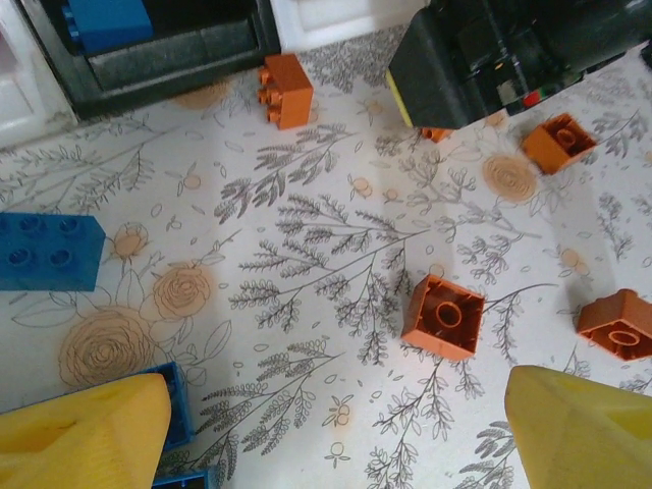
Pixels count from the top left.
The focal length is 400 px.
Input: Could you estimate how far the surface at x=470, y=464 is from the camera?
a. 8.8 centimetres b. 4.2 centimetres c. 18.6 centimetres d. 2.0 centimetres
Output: c
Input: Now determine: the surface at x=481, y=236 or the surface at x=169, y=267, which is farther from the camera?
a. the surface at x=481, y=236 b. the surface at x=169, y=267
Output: a
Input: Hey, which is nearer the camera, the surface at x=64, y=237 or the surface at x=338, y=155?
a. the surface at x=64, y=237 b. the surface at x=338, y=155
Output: a
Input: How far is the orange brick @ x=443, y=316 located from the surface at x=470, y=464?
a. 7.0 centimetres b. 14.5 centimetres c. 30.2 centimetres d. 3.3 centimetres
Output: a
